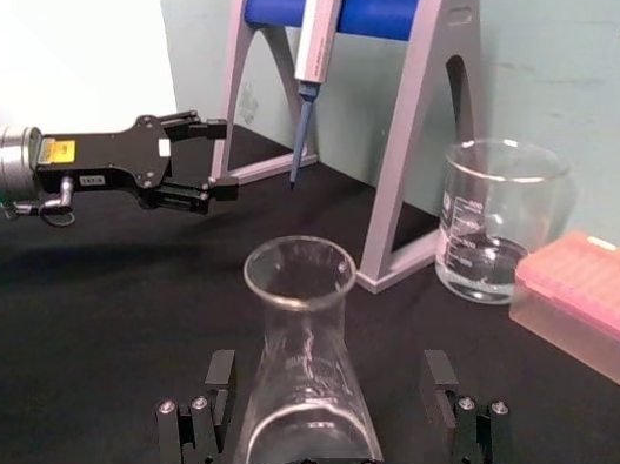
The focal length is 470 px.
Q1. Please compute the straight-line distance between the flask at (293, 341) and the surface at (139, 255). Report lengths in centimetres. Return JSON.
A1. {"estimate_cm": 32.7}

Q2. Which is nearer to the camera, would you say: the surface at (139, 255) or the flask at (293, 341)? Return JSON.
A2. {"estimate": "flask at (293, 341)"}

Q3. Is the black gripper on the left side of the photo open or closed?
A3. The gripper on the left is open, with nothing between its fingers.

Q4. Estimate the distance that separates the surface at (377, 45) and the surface at (359, 275). Report lengths in centimetres. Return JSON.
A4. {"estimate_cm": 27.9}

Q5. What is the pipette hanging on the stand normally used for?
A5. It is used to measure and transfer small amounts of liquid.

Q6. Please report the distance between the lens and the surface at (611, 154). Report lengths in centimetres. Return JSON.
A6. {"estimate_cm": 36.4}

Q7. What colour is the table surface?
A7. Black

